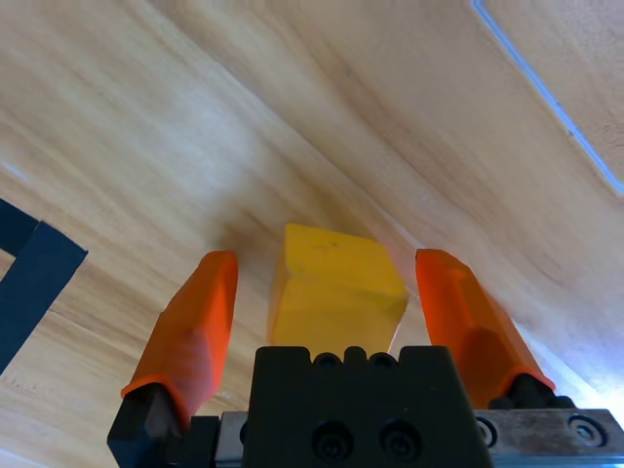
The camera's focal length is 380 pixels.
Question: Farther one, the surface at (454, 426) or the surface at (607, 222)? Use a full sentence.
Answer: Measured from the camera, the farther of the surface at (454, 426) and the surface at (607, 222) is the surface at (607, 222).

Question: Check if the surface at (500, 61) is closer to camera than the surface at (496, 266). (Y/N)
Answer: Y

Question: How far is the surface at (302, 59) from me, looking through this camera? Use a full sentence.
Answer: The surface at (302, 59) lies at roughly 0.122 meters from the camera.

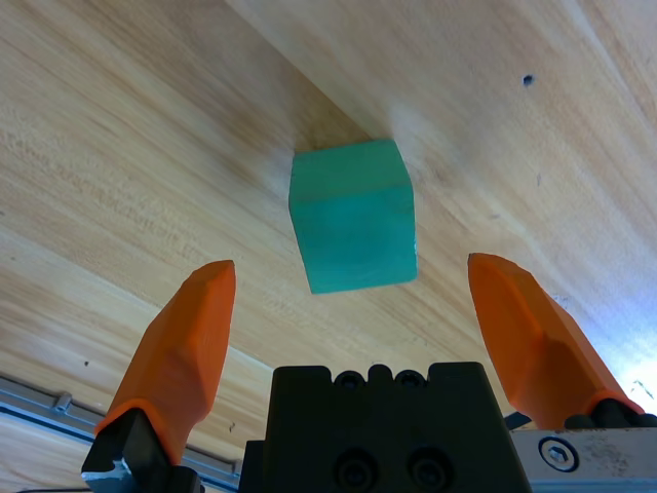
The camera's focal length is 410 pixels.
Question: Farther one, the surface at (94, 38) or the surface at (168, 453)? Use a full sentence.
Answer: Measured from the camera, the farther of the surface at (94, 38) and the surface at (168, 453) is the surface at (94, 38).

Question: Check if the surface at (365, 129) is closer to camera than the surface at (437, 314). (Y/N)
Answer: Y

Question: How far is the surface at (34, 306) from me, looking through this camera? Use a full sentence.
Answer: The surface at (34, 306) lies at roughly 0.210 meters from the camera.

